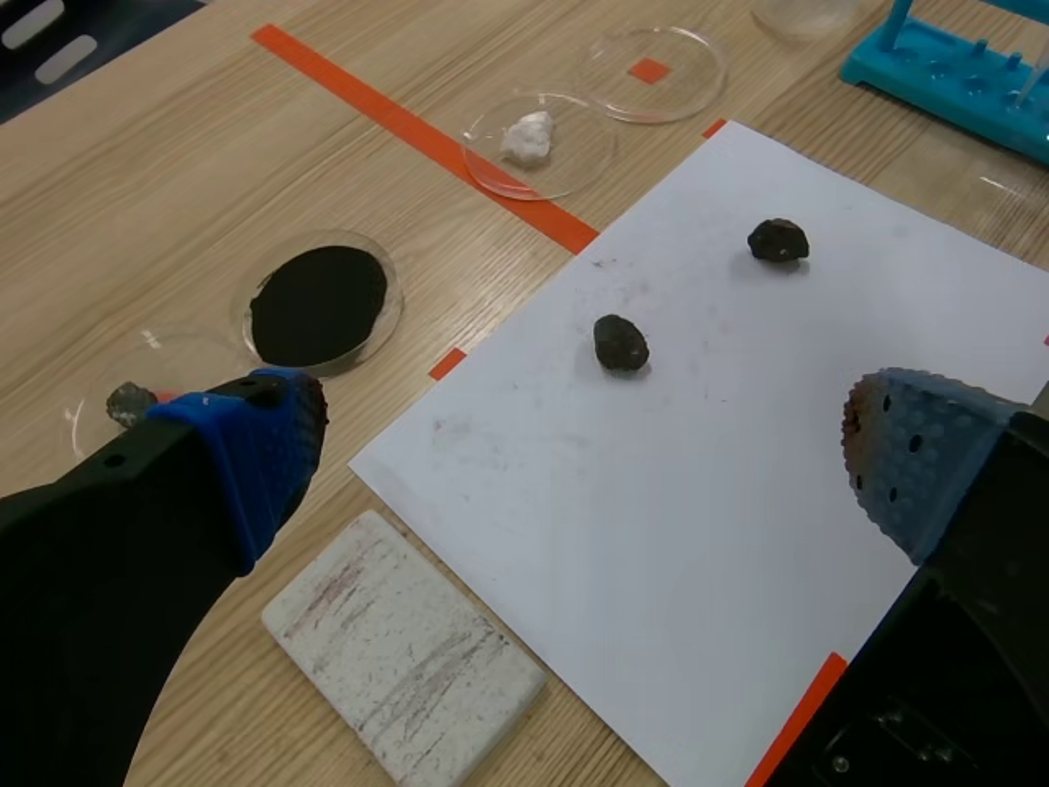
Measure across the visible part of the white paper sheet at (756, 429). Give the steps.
True size: about 21.5 cm
Edges: (580, 256), (907, 578)
Size in pixels = sqrt((907 - 580)^2 + (578 - 256)^2) = 459 px
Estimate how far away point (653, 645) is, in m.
0.253
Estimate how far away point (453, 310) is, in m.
0.340
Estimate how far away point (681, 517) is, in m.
0.277
